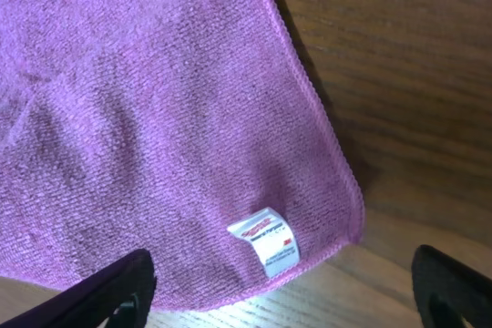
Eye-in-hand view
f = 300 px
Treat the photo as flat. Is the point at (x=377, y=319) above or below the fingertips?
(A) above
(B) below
B
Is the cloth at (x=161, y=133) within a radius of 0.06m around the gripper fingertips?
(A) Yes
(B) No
B
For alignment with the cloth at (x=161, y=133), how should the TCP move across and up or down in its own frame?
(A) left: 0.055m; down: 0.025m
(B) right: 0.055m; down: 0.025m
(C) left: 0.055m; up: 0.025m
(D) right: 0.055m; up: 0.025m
C
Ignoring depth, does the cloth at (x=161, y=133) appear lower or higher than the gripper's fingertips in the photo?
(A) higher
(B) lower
A
